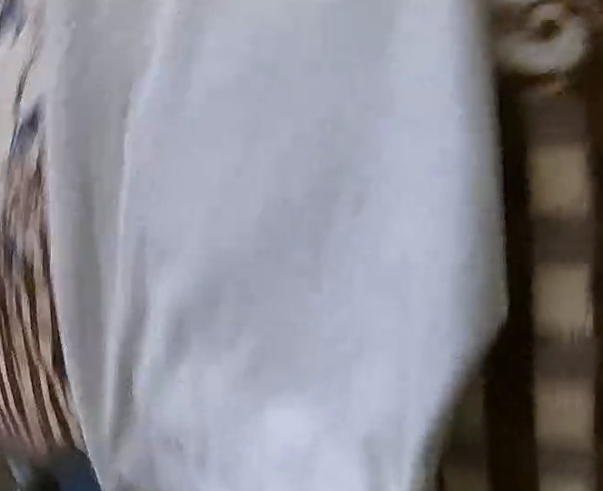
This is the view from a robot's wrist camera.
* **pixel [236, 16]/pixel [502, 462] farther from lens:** pixel [236, 16]
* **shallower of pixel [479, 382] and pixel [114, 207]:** pixel [479, 382]
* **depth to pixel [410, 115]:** 6.4 inches
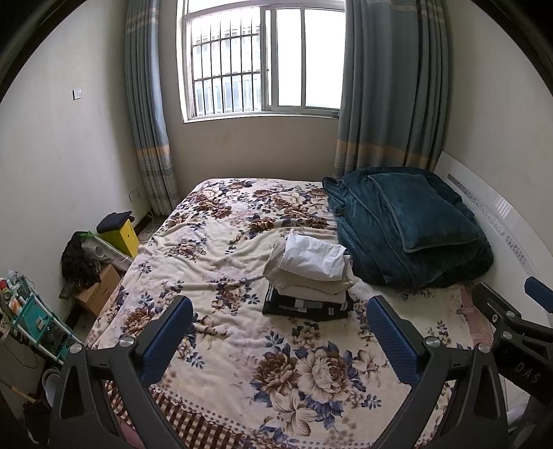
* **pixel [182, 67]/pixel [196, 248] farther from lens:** pixel [182, 67]
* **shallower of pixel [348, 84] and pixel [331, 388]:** pixel [331, 388]
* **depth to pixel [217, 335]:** 23.6 inches
